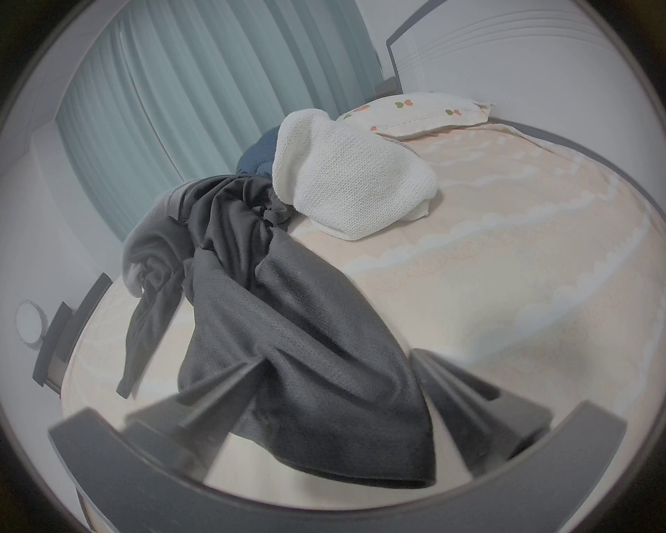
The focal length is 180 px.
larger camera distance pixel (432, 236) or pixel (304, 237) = pixel (304, 237)
